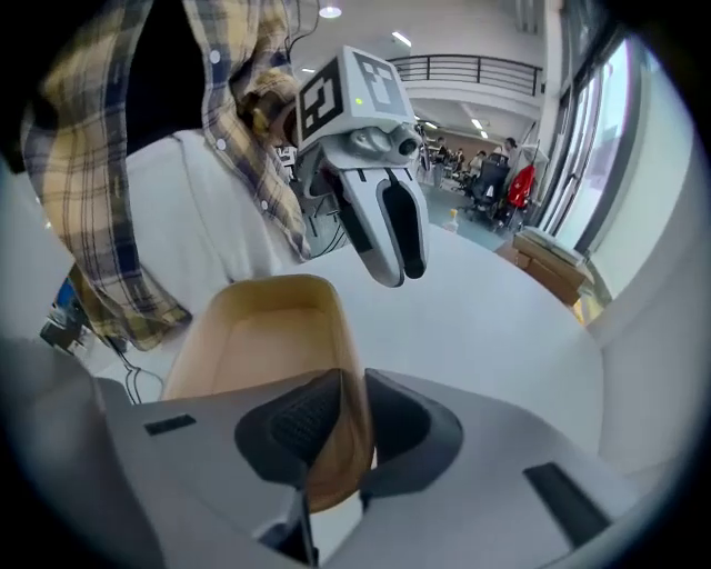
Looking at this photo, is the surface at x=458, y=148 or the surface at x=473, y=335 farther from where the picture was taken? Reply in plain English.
The farther one is the surface at x=458, y=148.

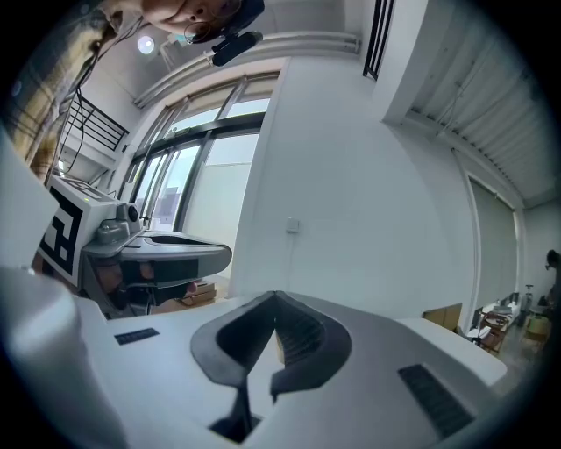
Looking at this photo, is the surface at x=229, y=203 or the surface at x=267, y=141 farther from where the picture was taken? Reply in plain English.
The farther one is the surface at x=229, y=203.

